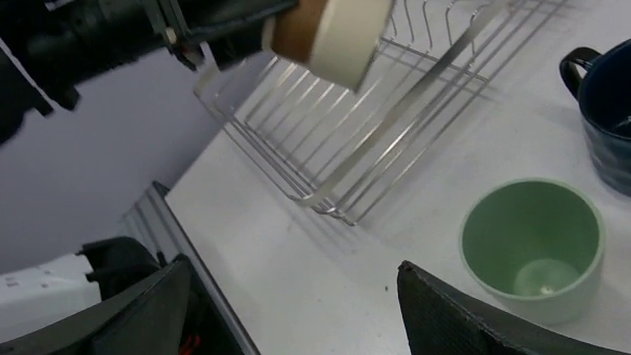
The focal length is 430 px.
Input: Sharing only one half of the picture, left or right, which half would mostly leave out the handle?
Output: left
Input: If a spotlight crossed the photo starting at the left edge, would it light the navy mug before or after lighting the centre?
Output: after
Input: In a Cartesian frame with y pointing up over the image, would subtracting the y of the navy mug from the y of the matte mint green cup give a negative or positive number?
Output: negative
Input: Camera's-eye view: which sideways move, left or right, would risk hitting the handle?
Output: right
